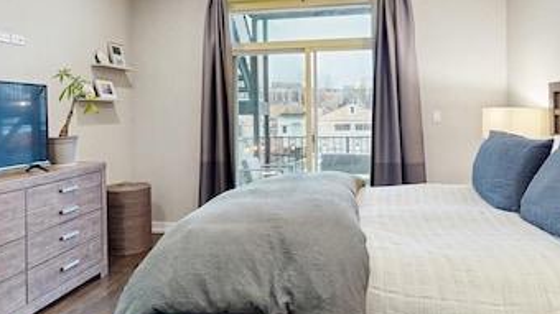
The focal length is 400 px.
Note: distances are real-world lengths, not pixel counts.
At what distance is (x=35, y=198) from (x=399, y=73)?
9.80ft

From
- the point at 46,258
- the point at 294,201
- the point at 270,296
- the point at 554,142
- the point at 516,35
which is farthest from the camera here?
the point at 516,35

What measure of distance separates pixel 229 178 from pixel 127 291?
262cm

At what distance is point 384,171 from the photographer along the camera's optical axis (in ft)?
12.1

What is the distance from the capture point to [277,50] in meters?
3.99

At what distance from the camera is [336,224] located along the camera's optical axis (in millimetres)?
1528

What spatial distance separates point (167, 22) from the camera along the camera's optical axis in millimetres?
4129

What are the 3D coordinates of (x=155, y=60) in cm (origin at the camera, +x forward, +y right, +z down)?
(421, -131, -105)

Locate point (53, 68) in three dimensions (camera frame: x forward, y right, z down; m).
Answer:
(3.23, -1.81, -0.73)

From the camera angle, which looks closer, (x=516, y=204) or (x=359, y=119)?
(x=516, y=204)

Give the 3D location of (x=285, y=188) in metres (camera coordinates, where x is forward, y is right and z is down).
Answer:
(2.09, 0.04, 0.15)

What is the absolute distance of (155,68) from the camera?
422 cm

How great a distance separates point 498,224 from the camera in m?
1.81

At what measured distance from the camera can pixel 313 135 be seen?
13.4 feet

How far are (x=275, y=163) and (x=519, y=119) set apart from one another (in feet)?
7.55

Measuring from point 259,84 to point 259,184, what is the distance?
2.10 metres

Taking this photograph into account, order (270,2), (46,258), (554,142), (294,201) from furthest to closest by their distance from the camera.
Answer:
(270,2)
(46,258)
(554,142)
(294,201)

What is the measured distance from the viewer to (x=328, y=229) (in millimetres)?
1491

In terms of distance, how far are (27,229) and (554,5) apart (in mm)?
3718

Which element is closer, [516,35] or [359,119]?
[516,35]

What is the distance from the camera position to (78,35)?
3462mm

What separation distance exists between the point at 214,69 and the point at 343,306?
3096 mm
